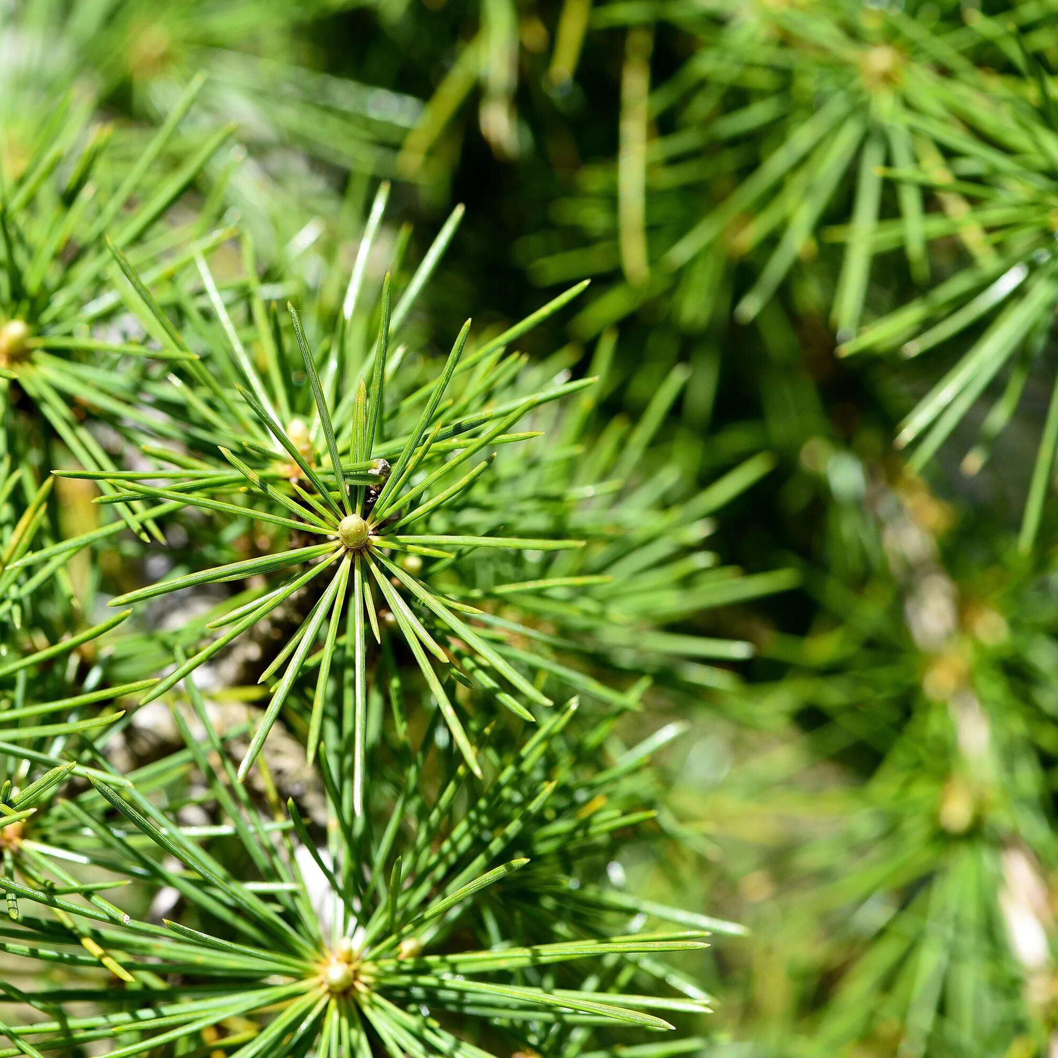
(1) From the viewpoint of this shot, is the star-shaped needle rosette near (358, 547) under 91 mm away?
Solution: no
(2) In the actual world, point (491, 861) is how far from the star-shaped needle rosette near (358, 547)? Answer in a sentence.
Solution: The estimated distance from the star-shaped needle rosette near (358, 547) to point (491, 861) is 47 mm.
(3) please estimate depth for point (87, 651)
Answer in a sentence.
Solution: From where the picture was taken, point (87, 651) is about 189 mm away.
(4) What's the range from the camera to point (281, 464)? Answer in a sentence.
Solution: The distance between the lens and point (281, 464) is 169 mm.
